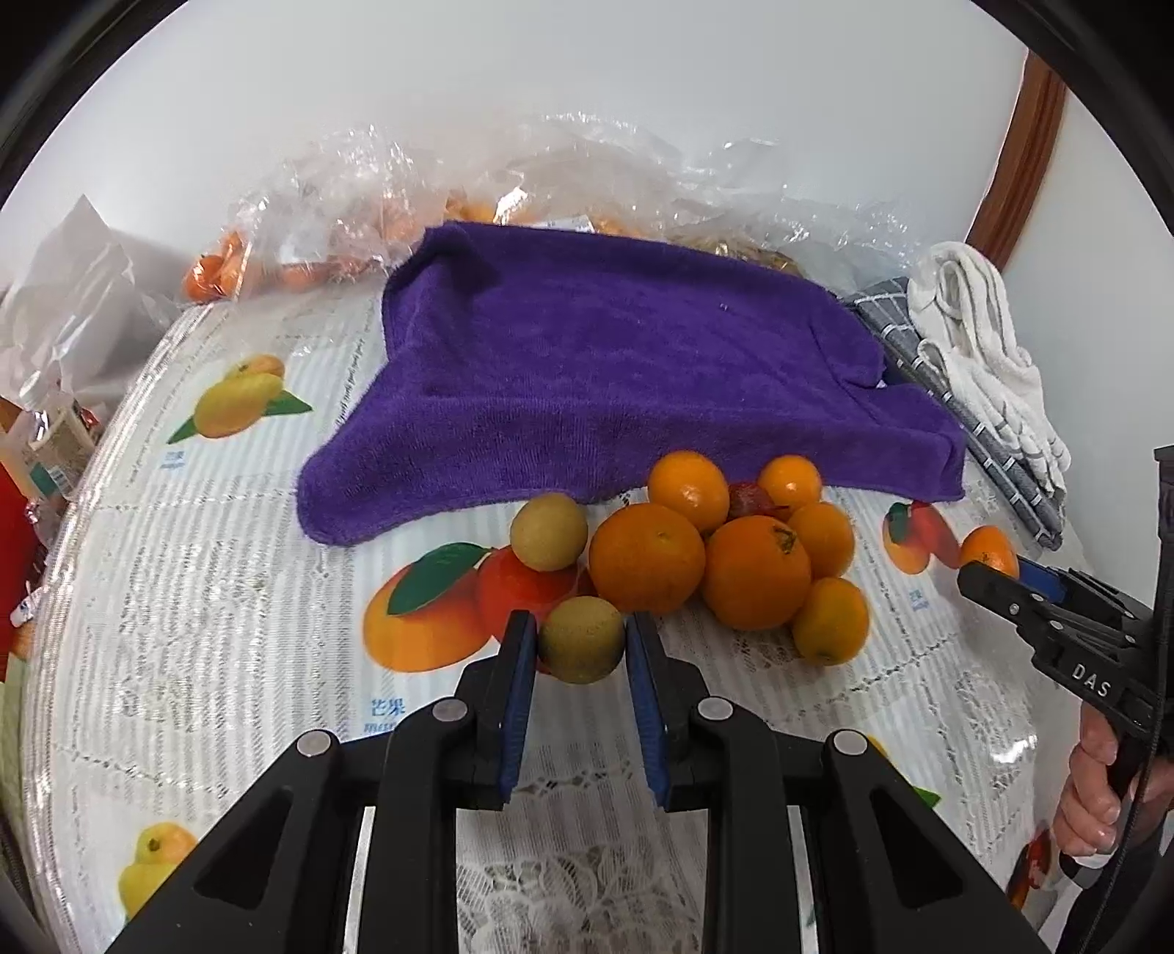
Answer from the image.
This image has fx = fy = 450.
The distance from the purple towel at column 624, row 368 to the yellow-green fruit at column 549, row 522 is 0.12 m.
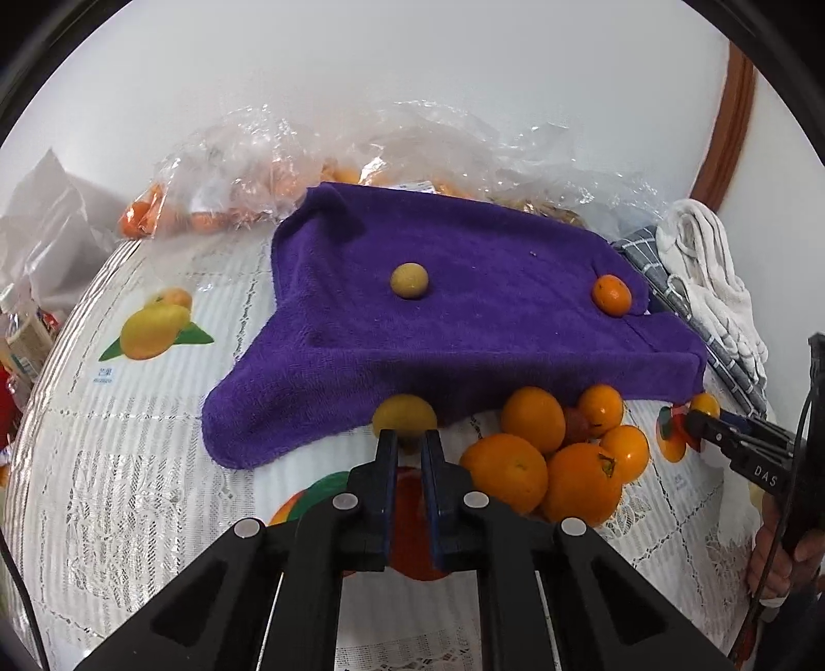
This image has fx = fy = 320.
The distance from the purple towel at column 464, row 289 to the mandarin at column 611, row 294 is 0.14 m.
